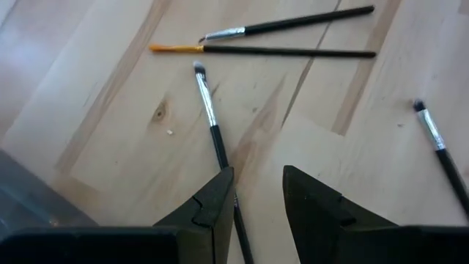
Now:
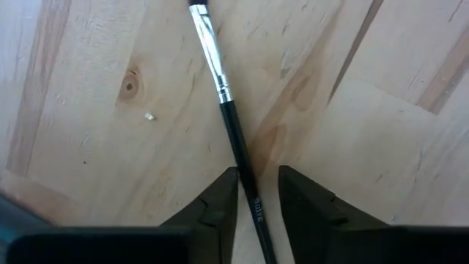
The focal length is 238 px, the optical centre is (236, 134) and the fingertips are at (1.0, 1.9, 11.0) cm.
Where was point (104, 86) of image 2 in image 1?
[143, 113]
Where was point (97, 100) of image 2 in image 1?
[136, 120]
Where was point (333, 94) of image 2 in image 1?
[284, 123]
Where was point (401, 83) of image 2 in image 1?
[322, 118]
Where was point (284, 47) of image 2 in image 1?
[255, 95]
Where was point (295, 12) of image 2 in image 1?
[260, 78]
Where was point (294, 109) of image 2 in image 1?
[261, 131]
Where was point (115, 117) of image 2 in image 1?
[146, 132]
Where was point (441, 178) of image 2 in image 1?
[354, 176]
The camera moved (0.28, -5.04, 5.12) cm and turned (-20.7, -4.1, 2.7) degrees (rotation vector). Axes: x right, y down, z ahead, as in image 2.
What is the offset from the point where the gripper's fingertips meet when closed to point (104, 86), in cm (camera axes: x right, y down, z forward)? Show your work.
In image 1: (143, 113)
Lens distortion: small
With the camera's turn undone = (143, 113) rotated by (20.7, 4.1, -2.7) degrees = (151, 26)
Disparity in y = 26 − 86 = -60 px
Pixels from centre = 26 − 134 = -108 px
Depth = (focal length × move down − pixels from centre × move ahead) / disparity = (238 × (-5.04) − (-108) × 5.12) / (-60) = (-1199.52 − (-552.96)) / (-60) = -646.56 / (-60) = 10.8 cm
Right of the camera = (x − centre x) × depth / focal length = (104 − 236) × 10.8 / 238 = -6.0 cm
Down from the camera = (y − centre y) × depth / focal length = (86 − 134) × 10.8 / 238 = -2.2 cm
Offset = (right, down, depth) − fingertips = (-6.0, -2.2, 10.8) − (1.0, 1.9, 11.0) = (-7.0, -4.1, -0.2) cm
Would the fingertips close on that exact spot? no
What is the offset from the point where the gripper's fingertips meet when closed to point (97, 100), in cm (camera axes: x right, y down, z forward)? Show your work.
In image 1: (136, 120)
Lens distortion: small
With the camera's turn undone = (136, 120) rotated by (20.7, 4.1, -2.7) degrees = (145, 34)
Disparity in y = 34 − 100 = -66 px
Pixels from centre = 34 − 134 = -100 px
Depth = (focal length × move down − pixels from centre × move ahead) / disparity = (238 × (-5.04) − (-100) × 5.12) / (-66) = (-1199.52 − (-512)) / (-66) = -687.52 / (-66) = 10.4 cm
Right of the camera = (x − centre x) × depth / focal length = (97 − 236) × 10.4 / 238 = -6.1 cm
Down from the camera = (y − centre y) × depth / focal length = (100 − 134) × 10.4 / 238 = -1.5 cm
Offset = (right, down, depth) − fingertips = (-6.1, -1.5, 10.4) − (1.0, 1.9, 11.0) = (-7.1, -3.4, -0.6) cm
Would the fingertips close on that exact spot? no
